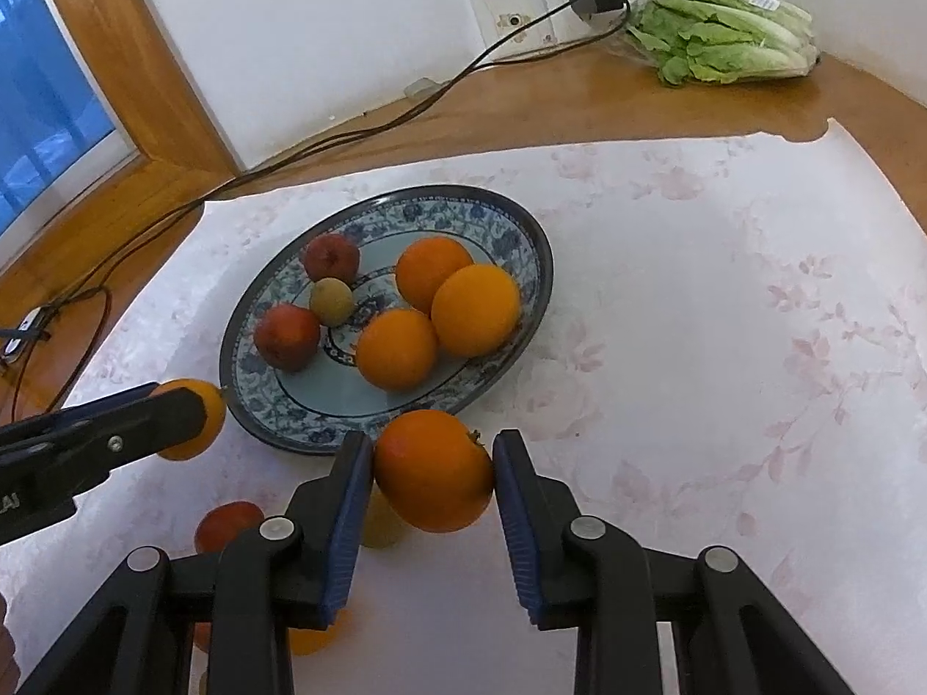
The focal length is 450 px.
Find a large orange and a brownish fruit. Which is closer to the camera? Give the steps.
Large orange: pixel (432, 468), depth ≈ 10.9 cm
Brownish fruit: pixel (285, 335), depth ≈ 19.9 cm
Depths: 10.9 < 19.9
Closer to the camera: large orange
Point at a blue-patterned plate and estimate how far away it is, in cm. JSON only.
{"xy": [306, 412], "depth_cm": 19.6}
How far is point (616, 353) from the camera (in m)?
0.174
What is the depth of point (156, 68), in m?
0.371
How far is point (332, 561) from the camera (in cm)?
7.3
